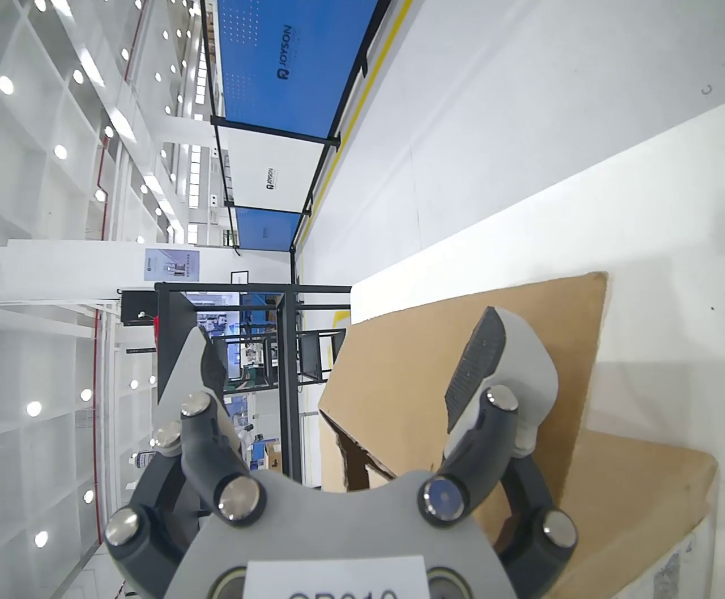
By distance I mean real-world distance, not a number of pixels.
How far does the point at (579, 242) sit from the point at (597, 75)? No need to be exact.
=> 34 inches
Check: the point at (490, 352) nearer than 1 inch to camera? (Y/N)
=> N
Does the point at (594, 24) fall at a range of less than 10 inches from the camera? (Y/N)
=> N
Find the distance between the point at (579, 242) and the camera. No need to be exact.
=> 8 inches
is the point at (625, 302) nearer to camera compared to the point at (597, 75)
(Y/N)
=> Y
So is the point at (179, 407) further from the camera than 5 inches, would you say? (Y/N)
=> N
